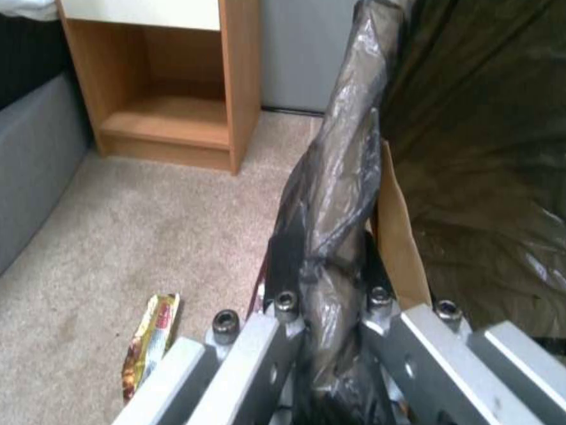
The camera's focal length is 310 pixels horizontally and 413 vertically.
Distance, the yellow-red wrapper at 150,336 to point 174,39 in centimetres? 75.5
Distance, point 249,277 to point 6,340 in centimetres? 40.6
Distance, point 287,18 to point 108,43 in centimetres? 49.2
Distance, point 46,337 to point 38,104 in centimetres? 36.5
